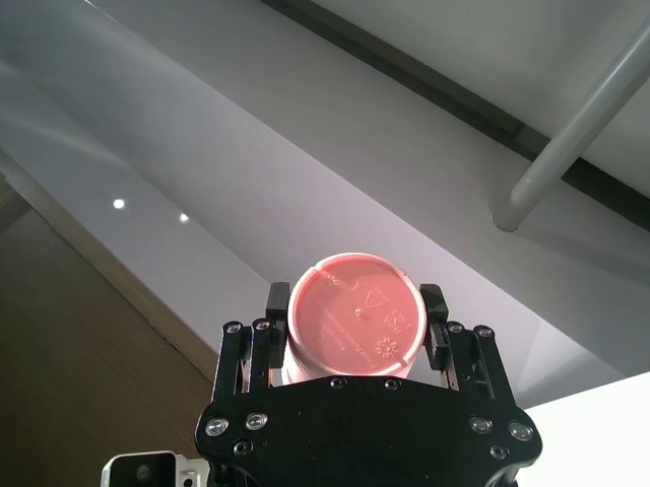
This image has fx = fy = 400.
- depth to the spot at pixel (x=104, y=353) (millimeters): 1069
- closer one (the spot at pixel (x=277, y=295), the spot at pixel (x=450, y=281)): spot at pixel (x=277, y=295)
- the spot at pixel (x=158, y=428) or the spot at pixel (x=202, y=78) nearer camera: spot at pixel (x=202, y=78)
- the spot at pixel (x=137, y=107) camera depth (millimeters): 1051
- depth to the spot at pixel (x=123, y=241) (millimeters): 1182
- point-to-point distance the spot at pixel (x=277, y=295)–the spot at pixel (x=202, y=78) (millimeters): 771
